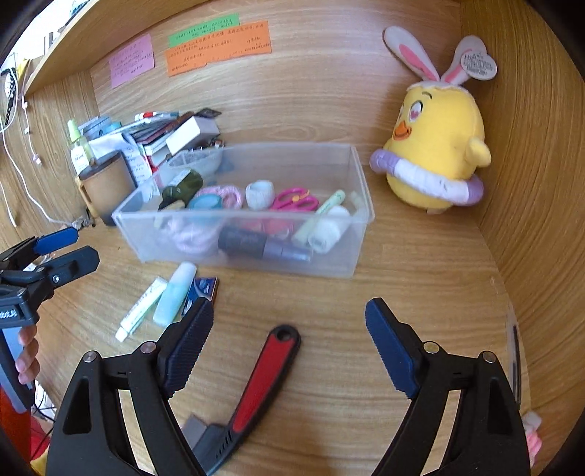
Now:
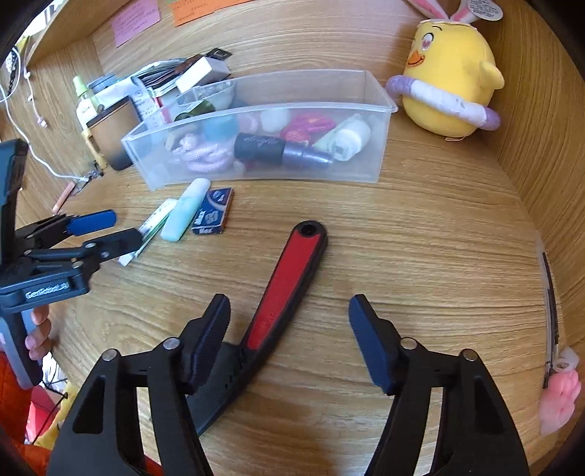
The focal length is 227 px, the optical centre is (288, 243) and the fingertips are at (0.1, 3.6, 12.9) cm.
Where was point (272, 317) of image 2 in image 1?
[253, 405]
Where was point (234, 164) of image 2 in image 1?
[219, 252]
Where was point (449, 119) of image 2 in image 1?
[431, 199]
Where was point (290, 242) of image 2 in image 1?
[268, 345]
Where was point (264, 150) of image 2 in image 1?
[246, 247]
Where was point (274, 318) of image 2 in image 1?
[254, 406]
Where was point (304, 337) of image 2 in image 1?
[280, 422]
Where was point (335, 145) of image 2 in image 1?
[313, 238]
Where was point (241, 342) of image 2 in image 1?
[228, 424]
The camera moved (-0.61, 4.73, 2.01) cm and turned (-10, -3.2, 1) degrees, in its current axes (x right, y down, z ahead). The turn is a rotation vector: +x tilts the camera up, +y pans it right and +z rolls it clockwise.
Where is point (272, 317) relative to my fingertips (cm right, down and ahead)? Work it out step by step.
Same point in image 1: (253, 405)
Lens distortion: too large to triangulate
Depth by eye ≈ 11.5 cm
Right of the camera ≈ -0.8 cm
Down from the camera ≈ 3.9 cm
Offset = (right, down, depth) − fingertips = (-0.8, 3.9, 11.5) − (0.1, 3.6, 12.9) = (-0.9, 0.3, -1.4) cm
Between the fingers? yes
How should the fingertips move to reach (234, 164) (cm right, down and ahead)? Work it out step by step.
Same point in image 1: (219, 252)
Lens distortion: too large to triangulate
Depth by eye ≈ 19.5 cm
Right of the camera ≈ -4.9 cm
Down from the camera ≈ -7.2 cm
Offset = (right, down, depth) − fingertips = (-4.9, -7.2, 19.5) − (0.1, 3.6, 12.9) = (-5.0, -10.8, 6.6) cm
Between the fingers? no
